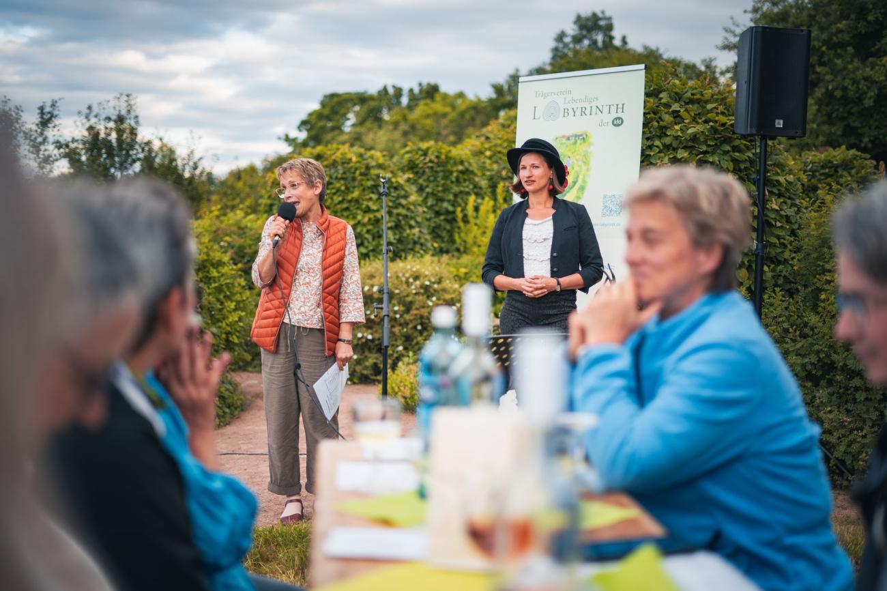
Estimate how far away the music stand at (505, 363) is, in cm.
246.3
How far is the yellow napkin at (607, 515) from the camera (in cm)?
148.2
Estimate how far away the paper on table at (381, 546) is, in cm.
135.4
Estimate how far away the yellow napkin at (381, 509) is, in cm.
151.3
